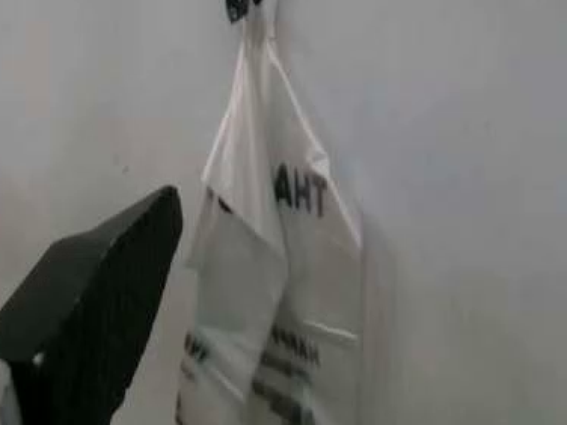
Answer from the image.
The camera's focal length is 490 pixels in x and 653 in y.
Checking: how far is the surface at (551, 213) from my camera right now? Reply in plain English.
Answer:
Roughly 15.9 inches.
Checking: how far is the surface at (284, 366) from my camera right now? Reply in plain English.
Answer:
Roughly 22.7 inches.
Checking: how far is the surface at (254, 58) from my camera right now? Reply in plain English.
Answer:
Roughly 21.1 inches.
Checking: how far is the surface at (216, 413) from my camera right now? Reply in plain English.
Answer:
Roughly 22.0 inches.
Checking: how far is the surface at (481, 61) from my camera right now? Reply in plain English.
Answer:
Roughly 16.5 inches.
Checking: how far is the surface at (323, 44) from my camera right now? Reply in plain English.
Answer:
Roughly 19.7 inches.
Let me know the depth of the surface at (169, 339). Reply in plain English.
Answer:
Its depth is about 26.7 inches.
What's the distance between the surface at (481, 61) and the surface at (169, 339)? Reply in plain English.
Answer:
I get 18.8 inches.
